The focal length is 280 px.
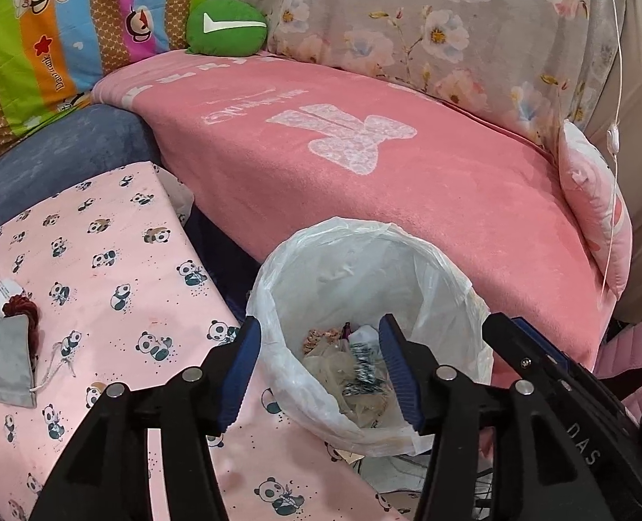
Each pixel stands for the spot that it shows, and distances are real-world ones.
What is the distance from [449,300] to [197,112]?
1.747 feet

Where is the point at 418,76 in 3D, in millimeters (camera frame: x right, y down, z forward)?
(330, -610, 733)

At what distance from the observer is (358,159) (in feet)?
1.274

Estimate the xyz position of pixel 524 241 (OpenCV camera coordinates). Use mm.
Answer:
(314, -25, 343)

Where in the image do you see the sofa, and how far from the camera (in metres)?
[408,172], 0.397 metres

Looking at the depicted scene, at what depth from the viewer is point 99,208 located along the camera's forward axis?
11.91 inches

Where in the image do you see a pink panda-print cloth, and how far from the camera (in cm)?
(106, 271), 24.6 cm

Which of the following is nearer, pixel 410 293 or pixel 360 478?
pixel 360 478

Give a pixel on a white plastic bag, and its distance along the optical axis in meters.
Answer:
(448,271), 0.312 meters

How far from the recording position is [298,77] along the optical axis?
0.679 metres

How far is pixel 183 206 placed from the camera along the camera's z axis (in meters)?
0.540

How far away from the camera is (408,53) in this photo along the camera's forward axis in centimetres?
68.5

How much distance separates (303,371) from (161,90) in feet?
2.346

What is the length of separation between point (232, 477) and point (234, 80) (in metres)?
0.799

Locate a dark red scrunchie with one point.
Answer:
(23, 309)

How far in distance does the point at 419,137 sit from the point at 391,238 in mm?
297

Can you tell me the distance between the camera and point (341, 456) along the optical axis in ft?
0.608

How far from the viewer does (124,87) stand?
549 millimetres

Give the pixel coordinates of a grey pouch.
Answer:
[14,361]

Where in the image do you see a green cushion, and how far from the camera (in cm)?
[225, 25], 76.0 cm

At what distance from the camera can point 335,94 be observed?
601mm

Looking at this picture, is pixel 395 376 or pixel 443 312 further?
pixel 443 312

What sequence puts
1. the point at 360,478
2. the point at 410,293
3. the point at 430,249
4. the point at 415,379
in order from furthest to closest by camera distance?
1. the point at 410,293
2. the point at 430,249
3. the point at 360,478
4. the point at 415,379
